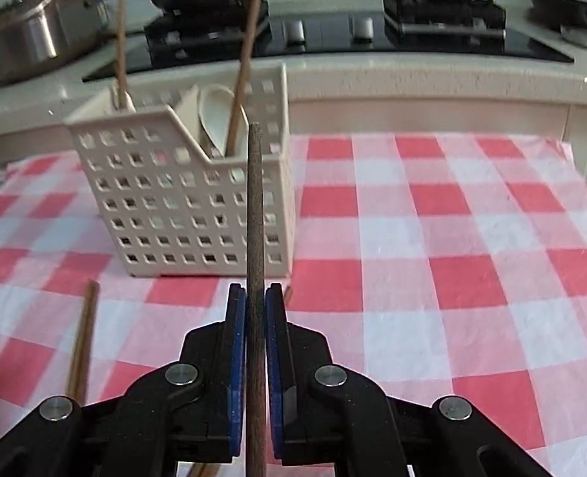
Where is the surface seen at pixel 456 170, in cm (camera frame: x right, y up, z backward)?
(18.6, 7.2, -42.1)

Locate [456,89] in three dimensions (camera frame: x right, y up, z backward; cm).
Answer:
(20.9, 18.0, -44.7)

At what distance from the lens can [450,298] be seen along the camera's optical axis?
28.0cm

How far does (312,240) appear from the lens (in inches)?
13.67

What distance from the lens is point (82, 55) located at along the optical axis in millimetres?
778

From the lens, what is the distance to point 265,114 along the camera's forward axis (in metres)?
0.303

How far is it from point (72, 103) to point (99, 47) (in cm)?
48.5

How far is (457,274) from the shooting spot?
0.298 m

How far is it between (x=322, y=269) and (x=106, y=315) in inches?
6.94

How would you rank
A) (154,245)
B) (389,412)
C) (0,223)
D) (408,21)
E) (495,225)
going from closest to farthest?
(389,412), (154,245), (495,225), (0,223), (408,21)

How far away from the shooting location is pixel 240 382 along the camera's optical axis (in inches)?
3.21

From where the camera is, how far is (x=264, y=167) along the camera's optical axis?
248 mm

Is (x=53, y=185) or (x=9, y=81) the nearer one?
(x=53, y=185)

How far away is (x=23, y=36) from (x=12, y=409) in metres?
0.780

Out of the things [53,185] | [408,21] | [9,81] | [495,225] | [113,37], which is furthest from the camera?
[113,37]

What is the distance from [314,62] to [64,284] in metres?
0.391

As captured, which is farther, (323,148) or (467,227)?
(323,148)

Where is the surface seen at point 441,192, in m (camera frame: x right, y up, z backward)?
(0.153, 0.045, -0.390)

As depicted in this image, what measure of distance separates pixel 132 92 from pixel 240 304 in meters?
0.259

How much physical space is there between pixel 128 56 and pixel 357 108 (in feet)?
1.487

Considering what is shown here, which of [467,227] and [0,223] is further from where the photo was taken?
[0,223]

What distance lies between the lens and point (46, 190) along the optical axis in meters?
0.467

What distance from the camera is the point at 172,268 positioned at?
311 mm
